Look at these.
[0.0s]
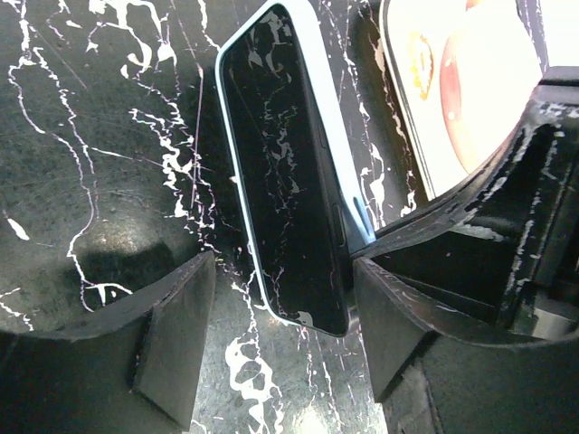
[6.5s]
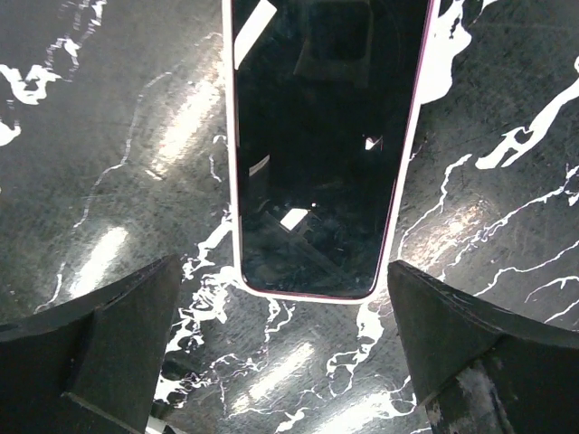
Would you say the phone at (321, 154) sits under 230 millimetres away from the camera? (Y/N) Y
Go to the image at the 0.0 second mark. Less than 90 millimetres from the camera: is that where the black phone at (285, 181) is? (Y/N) N
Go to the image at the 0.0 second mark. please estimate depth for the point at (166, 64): 180 millimetres
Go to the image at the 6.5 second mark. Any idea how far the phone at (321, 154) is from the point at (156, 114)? 76 millimetres
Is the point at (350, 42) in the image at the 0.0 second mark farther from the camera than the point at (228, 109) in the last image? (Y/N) Y
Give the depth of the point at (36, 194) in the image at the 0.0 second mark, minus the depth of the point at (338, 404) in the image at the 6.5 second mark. -93 millimetres
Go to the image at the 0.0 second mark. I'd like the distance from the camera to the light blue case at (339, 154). 145 millimetres
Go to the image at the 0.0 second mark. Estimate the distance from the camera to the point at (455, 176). 330 millimetres
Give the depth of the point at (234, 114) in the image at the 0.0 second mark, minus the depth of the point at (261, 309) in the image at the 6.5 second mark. -28 millimetres
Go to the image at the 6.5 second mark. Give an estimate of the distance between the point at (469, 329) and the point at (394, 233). 98 millimetres
